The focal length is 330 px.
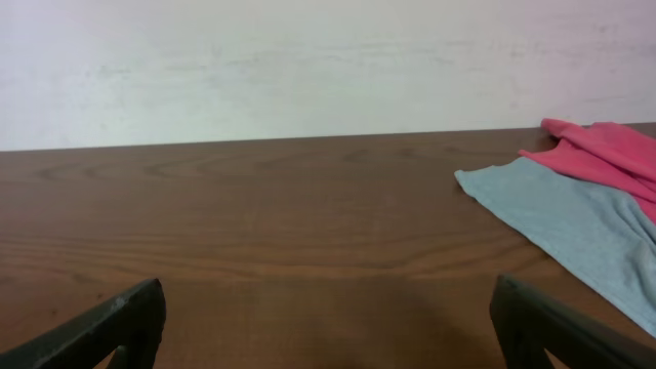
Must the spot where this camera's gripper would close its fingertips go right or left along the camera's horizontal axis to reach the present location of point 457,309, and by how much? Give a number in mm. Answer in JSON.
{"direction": "right", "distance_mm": 113}

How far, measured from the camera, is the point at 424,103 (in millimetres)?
570

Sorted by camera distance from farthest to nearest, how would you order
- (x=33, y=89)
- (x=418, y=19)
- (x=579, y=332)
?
(x=33, y=89) → (x=418, y=19) → (x=579, y=332)

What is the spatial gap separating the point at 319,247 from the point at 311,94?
30.6cm

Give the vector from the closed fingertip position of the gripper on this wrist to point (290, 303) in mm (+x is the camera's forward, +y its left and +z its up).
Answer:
(204, 31, -74)

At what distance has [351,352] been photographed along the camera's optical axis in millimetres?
256

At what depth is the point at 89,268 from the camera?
35.4 centimetres

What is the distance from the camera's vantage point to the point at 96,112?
0.610 meters

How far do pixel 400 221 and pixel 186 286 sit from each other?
0.239 m

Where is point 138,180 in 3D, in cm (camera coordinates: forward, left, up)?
(51.5, 29.0, 0.3)

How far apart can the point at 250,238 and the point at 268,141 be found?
0.268m

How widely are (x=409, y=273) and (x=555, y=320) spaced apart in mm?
259

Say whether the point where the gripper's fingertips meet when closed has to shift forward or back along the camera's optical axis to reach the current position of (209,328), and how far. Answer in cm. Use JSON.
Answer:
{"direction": "forward", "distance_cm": 18.7}

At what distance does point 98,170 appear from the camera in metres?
0.557

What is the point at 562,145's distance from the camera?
49.4 cm

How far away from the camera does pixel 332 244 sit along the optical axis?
0.362 m

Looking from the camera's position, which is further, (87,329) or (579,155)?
(579,155)

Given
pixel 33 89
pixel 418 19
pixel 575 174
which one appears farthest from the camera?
pixel 33 89

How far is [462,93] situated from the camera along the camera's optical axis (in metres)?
0.560

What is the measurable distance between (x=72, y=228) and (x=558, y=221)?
58.4 cm

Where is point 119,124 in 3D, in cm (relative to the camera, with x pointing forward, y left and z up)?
(62.0, 38.6, 11.0)

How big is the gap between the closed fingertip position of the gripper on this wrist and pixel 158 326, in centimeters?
4.7

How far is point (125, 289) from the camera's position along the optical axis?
1.066 feet

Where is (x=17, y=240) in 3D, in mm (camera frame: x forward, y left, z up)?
(406, 378, -71)

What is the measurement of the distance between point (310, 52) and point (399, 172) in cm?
24.2

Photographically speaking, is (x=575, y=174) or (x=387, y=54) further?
(x=387, y=54)

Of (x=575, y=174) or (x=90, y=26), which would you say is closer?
(x=575, y=174)
